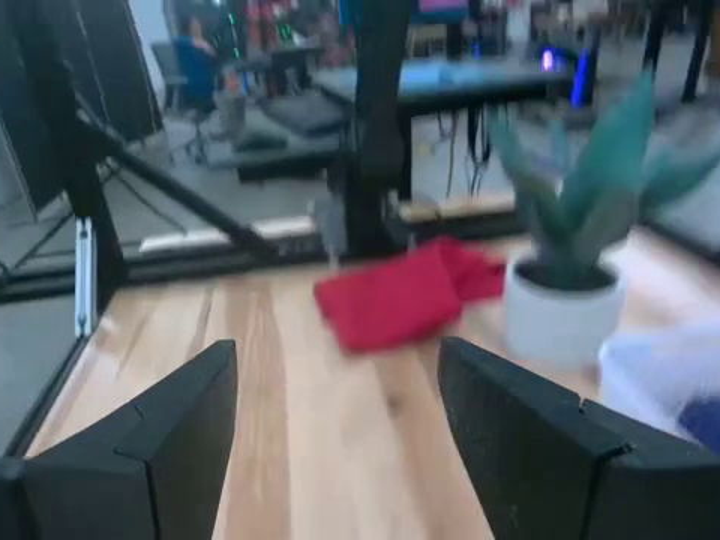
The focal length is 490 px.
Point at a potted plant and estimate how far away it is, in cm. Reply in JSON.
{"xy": [618, 200], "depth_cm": 34.9}
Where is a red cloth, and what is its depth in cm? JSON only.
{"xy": [392, 300], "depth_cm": 53.6}
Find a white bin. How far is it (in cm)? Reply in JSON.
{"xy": [672, 366], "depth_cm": 33.8}
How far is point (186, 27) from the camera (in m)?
4.49
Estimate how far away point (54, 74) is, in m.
0.56
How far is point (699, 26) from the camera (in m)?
3.96
